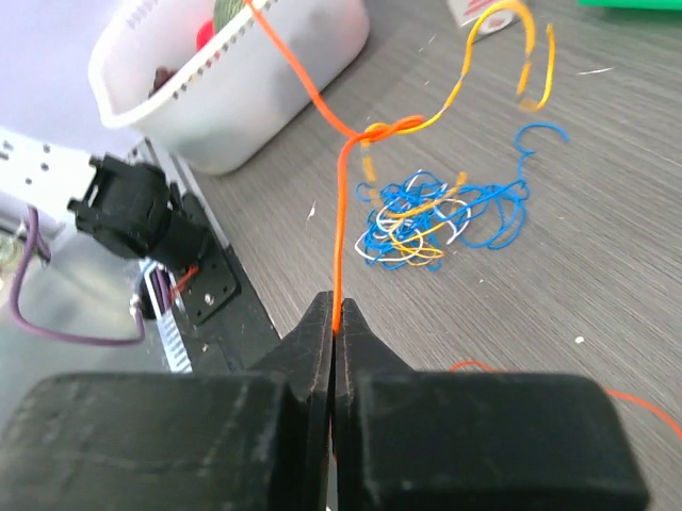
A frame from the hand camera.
How far does the camera sit from the spot at pixel x=268, y=68? In cm, please. No need to be exact. Number only.
45

Find the depth of the spot at pixel x=528, y=349. In cm, please. No need to be exact. Number only.
29

Say which is more distant from the camera: the spot at pixel x=658, y=388 or the spot at pixel x=431, y=53.
spot at pixel x=431, y=53

From this vantage point, how far off is the spot at pixel x=179, y=51? In cm, please. No need to be exact. Number only.
61

How far is it from the spot at pixel x=528, y=349 over to the spot at pixel x=378, y=43? In cm, please. No need to be exact. Number only.
41

